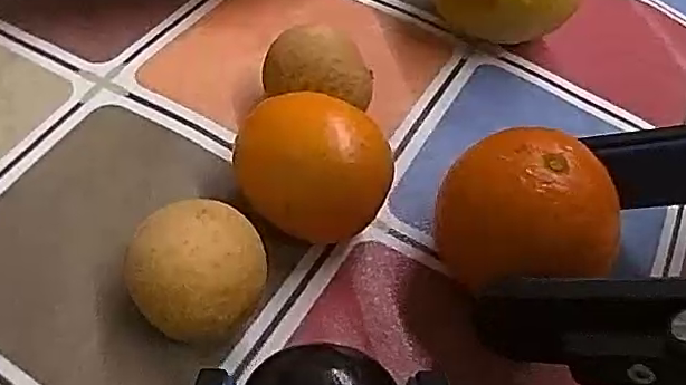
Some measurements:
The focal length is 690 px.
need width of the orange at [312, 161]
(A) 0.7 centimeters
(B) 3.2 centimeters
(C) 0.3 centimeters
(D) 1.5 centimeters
(B) 3.2 centimeters

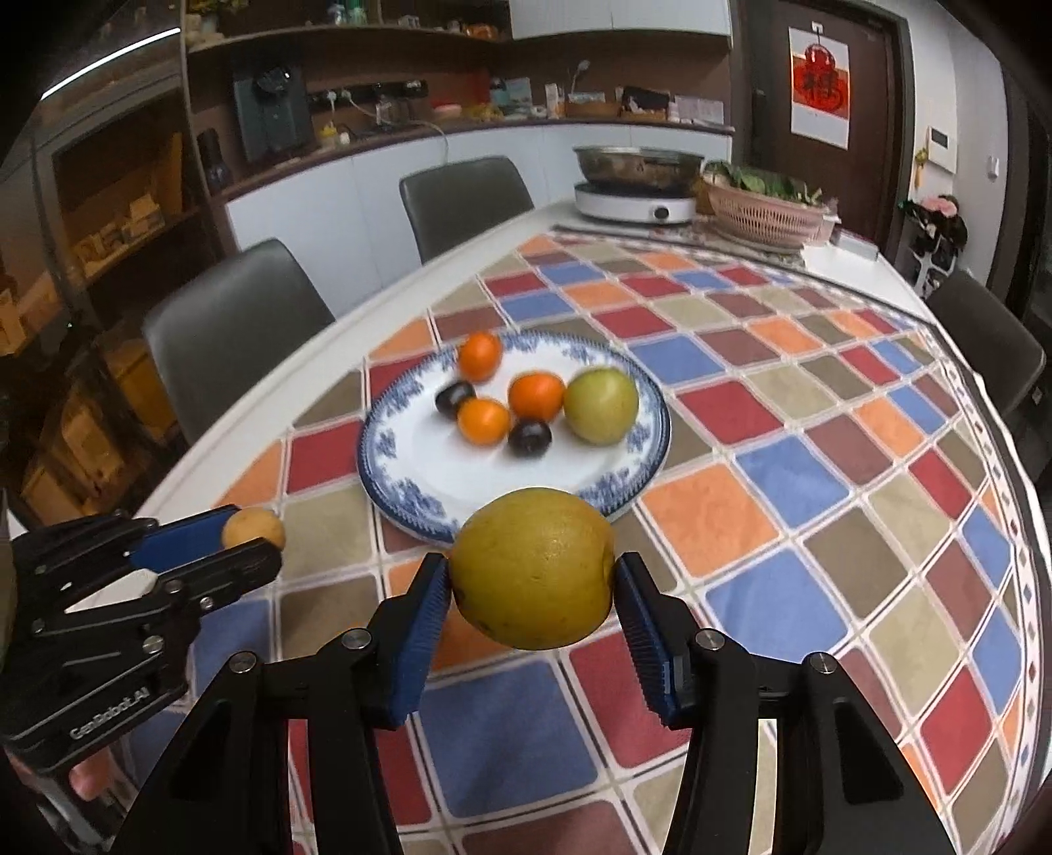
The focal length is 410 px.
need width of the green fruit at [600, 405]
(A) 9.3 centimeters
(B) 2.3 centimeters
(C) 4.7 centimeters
(C) 4.7 centimeters

